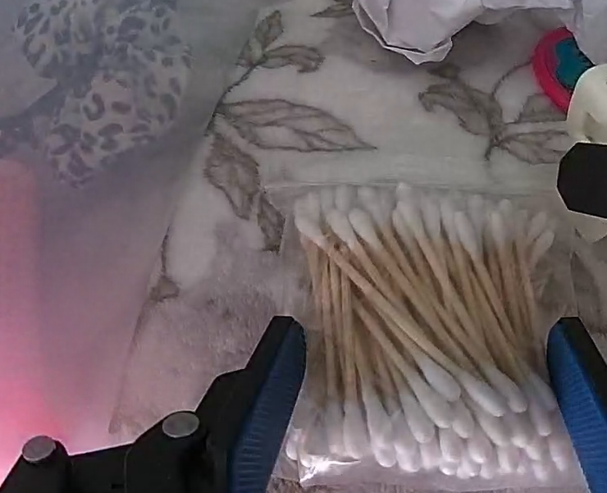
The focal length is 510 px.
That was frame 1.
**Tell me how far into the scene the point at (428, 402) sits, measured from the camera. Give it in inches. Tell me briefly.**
I'd say 4.2 inches.

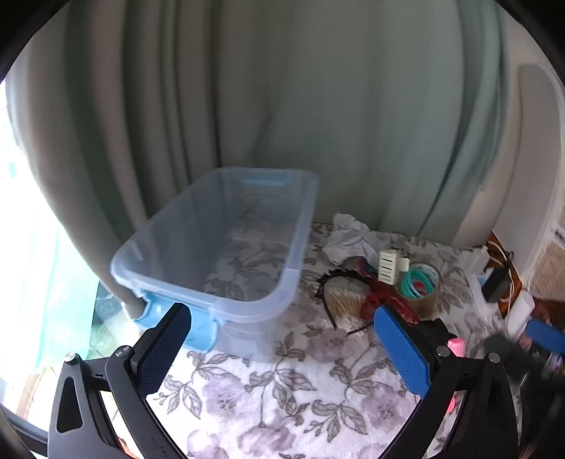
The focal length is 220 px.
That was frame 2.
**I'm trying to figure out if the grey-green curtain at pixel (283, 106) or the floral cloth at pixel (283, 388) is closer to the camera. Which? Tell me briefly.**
I'd say the floral cloth.

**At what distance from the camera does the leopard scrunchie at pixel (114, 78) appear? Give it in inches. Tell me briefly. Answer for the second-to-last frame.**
Somewhere near 4.5 inches.

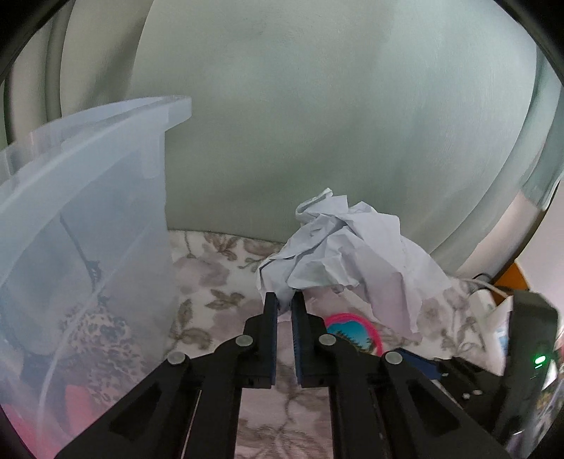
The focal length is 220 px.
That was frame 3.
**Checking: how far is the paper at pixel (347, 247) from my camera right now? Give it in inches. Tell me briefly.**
The paper at pixel (347, 247) sits about 4.0 inches away.

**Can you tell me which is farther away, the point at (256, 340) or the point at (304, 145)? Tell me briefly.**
Farther: the point at (304, 145)

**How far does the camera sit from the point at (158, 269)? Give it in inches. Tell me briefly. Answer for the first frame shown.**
6.0 inches or so.

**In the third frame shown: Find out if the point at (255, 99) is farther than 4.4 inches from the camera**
Yes.

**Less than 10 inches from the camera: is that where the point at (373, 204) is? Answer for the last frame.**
Yes.

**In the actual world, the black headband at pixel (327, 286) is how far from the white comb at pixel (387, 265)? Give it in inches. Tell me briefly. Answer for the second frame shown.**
About 4.1 inches, straight-line.

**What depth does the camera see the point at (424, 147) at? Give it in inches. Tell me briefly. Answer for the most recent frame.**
5.9 inches or so.

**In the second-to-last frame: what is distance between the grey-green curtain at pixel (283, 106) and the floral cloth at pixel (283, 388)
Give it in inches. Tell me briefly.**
That's roughly 17.9 inches.

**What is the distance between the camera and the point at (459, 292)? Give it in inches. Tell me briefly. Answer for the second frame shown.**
About 13.1 inches.

